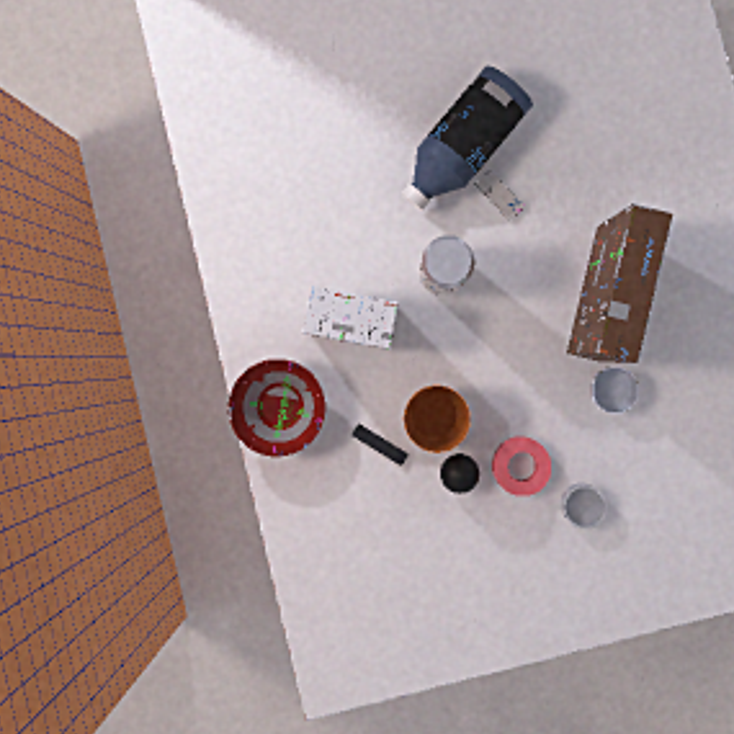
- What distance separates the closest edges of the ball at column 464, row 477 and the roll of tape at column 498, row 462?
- 0.6 inches
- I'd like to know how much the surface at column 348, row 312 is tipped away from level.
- 0°
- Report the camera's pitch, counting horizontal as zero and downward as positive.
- 89°
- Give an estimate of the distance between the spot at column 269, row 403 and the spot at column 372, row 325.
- 7.1 inches
